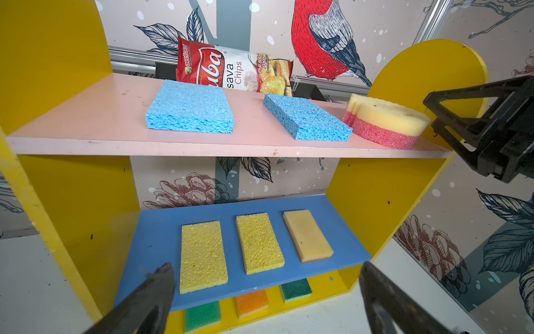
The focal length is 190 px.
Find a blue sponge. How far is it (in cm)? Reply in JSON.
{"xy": [188, 107], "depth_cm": 18.8}
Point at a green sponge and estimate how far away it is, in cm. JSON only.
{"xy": [203, 316], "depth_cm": 37.6}
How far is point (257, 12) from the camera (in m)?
0.457
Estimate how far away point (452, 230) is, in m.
0.588
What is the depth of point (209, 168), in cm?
62.5
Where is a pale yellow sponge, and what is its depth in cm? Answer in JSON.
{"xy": [260, 248], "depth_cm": 37.6}
